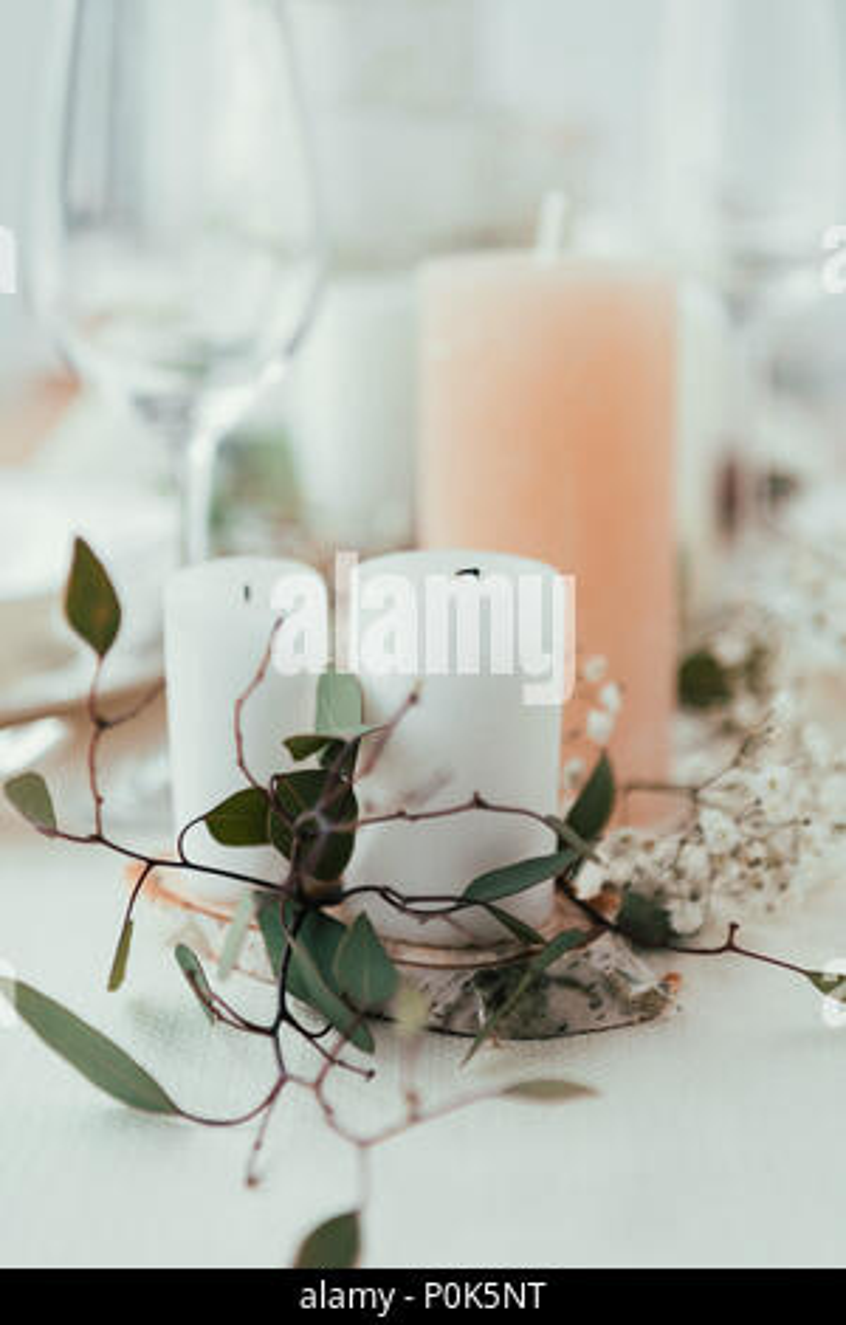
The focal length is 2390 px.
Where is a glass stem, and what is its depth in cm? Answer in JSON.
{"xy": [195, 497], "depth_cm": 69.9}
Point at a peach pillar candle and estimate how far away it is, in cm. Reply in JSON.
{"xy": [562, 455], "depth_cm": 68.0}
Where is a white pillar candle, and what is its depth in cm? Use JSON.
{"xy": [458, 734], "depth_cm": 56.8}
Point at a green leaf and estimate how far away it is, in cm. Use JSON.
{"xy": [311, 965], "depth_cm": 53.2}
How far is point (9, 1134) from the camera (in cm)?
53.0
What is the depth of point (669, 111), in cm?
91.9
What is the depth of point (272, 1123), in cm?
53.4
